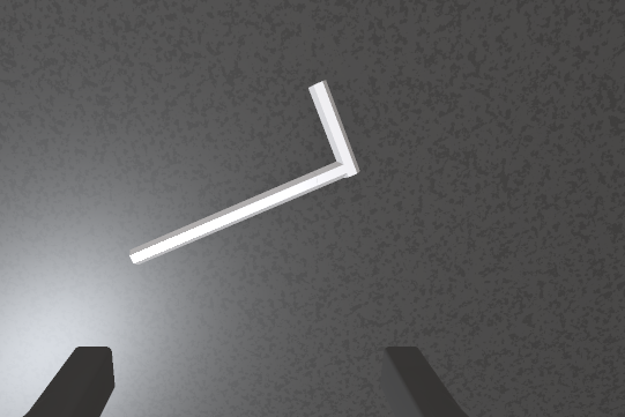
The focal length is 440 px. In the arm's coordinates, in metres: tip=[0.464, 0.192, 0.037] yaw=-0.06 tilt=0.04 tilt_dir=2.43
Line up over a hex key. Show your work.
Hex key: pixel (270, 196)
Where the gripper would land: (255, 289)
Offset right in the picture: about 0.005 m
Offset up in the picture: about 0.035 m
Picture right, in the arm's axes = (cos(yaw), sin(yaw)) = (cos(-0.06), sin(-0.06)) = (0.998, -0.060)
Picture up, in the arm's axes = (-sin(yaw), cos(yaw)) = (0.060, 0.998)
Move = offset right * picture right + offset up * picture up = 0.005 * (0.998, -0.060) + 0.035 * (0.060, 0.998) = (0.007, 0.035) m
New position = tip + move = (0.464, 0.192) + (0.007, 0.035) = (0.471, 0.227) m
Distance to move = sqrt(0.007^2 + 0.035^2) = 0.036 m
Lined up before the move (within 0.02 m)? 0.036 >= 0.02, so no
